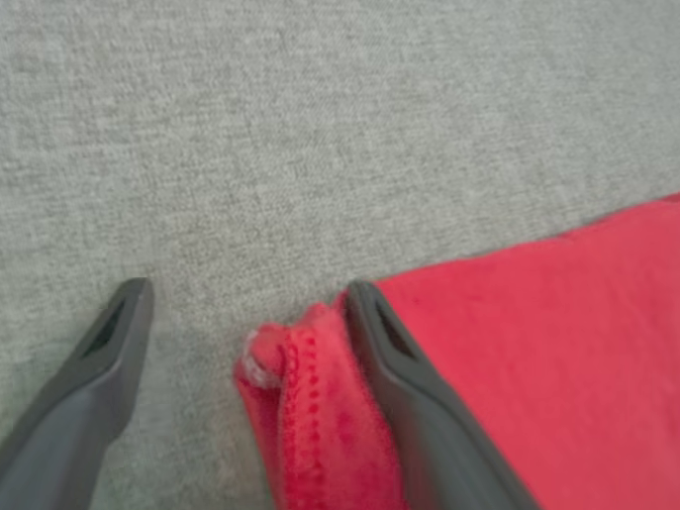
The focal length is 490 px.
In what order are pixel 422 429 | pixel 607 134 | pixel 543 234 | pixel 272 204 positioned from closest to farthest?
pixel 422 429
pixel 272 204
pixel 543 234
pixel 607 134

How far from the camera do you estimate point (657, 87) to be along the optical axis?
0.200 m

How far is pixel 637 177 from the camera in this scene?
0.581 feet

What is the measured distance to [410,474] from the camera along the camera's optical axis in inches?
3.02

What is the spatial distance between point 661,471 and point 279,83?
0.138m

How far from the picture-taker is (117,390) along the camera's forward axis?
0.073 meters

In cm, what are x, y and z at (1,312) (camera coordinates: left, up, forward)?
(5.9, -1.0, 7.4)

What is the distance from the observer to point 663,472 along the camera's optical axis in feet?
0.455

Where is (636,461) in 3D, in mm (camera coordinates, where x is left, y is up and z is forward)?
(-74, -52, 135)

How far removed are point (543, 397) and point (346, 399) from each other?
6.4 centimetres

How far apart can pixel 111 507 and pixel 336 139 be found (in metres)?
0.092

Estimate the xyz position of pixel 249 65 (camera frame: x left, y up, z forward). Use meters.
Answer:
(0.021, 0.045, 0.113)

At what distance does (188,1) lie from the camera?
110 millimetres

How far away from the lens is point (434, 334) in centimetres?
11.6

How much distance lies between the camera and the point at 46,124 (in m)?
0.086

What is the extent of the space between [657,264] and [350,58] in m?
0.109

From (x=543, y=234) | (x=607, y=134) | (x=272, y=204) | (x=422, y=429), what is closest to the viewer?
(x=422, y=429)

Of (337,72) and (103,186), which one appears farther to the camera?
(337,72)

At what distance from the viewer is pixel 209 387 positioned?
90mm

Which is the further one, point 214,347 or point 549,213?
point 549,213

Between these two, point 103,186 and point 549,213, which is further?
point 549,213

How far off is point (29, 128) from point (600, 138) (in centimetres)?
16.7

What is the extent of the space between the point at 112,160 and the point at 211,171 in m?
0.021
